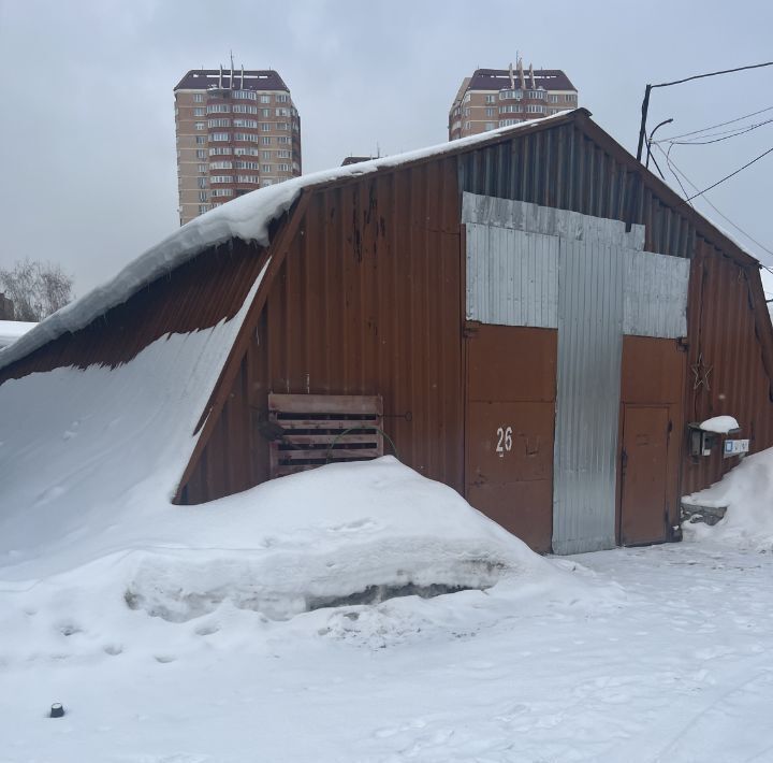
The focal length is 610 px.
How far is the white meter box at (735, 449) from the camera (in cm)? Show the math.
Edge pixels: (724, 448), (749, 448)
Actual span ~ 37.7 cm
Apparent span = 749 - 724 = 25 px
Distance = focal length * actual span / apparent span = 610 * 37.7 / 25 = 919.9 cm
